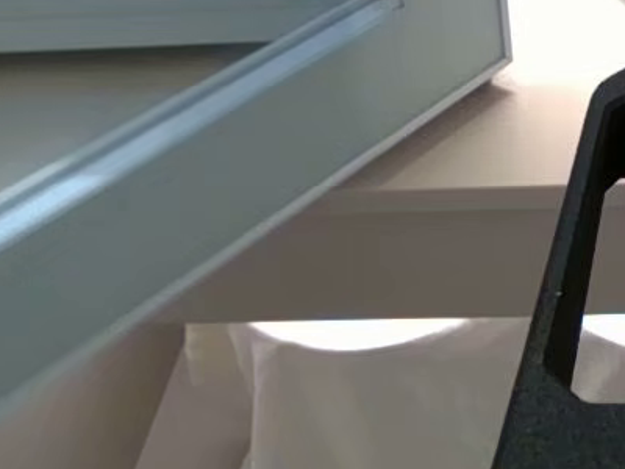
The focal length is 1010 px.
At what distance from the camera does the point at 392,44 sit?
18.26 inches

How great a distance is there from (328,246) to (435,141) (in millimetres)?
73

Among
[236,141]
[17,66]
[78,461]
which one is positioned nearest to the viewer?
[236,141]

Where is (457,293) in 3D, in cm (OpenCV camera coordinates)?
(7.4, 3.0, 52.6)

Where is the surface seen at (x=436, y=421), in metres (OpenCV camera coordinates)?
(0.094, 0.140, 0.779)

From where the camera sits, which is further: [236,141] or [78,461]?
[78,461]

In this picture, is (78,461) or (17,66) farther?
(78,461)

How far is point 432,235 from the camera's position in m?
0.50

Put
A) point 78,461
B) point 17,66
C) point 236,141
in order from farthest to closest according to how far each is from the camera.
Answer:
1. point 78,461
2. point 17,66
3. point 236,141

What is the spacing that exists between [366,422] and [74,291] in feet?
1.36

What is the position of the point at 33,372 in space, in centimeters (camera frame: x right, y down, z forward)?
(-9.8, 5.0, 42.1)

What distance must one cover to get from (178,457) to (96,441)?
90mm

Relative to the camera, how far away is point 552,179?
1.532ft

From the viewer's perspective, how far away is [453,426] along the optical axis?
2.562ft

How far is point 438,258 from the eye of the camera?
1.673ft

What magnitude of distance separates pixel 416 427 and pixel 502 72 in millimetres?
343

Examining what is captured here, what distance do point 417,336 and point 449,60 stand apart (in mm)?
304

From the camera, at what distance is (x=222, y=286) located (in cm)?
55.6

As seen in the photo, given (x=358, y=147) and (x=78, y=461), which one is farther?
(x=78, y=461)

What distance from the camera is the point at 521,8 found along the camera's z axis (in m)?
0.57

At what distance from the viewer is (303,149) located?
1.504 ft

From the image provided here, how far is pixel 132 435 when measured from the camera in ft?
3.32
